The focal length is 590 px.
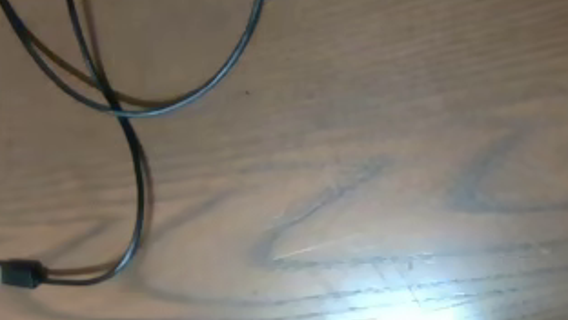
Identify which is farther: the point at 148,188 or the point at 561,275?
the point at 148,188

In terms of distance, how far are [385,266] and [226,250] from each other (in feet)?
0.35

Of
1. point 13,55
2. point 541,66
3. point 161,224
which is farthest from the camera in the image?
point 13,55

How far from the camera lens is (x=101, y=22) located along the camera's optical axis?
0.43 meters

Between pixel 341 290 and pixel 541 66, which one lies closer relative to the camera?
pixel 541 66

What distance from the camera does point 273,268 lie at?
397mm

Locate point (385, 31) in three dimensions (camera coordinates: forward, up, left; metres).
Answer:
(0.365, 0.080, -0.064)

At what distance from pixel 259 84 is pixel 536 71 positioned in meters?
0.17

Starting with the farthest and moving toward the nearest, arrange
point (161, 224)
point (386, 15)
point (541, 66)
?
point (161, 224), point (386, 15), point (541, 66)

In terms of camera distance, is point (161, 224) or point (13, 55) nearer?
point (161, 224)

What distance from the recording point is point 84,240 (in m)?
0.44

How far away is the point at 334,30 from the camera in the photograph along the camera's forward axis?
375 millimetres

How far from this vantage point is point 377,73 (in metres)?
0.37

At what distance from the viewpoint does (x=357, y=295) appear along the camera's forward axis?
379mm

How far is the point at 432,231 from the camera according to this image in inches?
14.25

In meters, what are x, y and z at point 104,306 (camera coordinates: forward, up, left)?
(0.439, -0.105, 0.125)

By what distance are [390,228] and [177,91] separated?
6.63 inches

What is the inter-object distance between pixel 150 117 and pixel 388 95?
163 millimetres

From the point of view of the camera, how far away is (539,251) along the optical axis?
13.44 inches

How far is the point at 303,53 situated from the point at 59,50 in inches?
6.89

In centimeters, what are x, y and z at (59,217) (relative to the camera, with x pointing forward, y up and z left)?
(44.6, -4.1, 15.7)

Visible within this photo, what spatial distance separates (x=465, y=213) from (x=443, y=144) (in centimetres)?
4.5

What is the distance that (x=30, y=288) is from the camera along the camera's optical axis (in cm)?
45.7
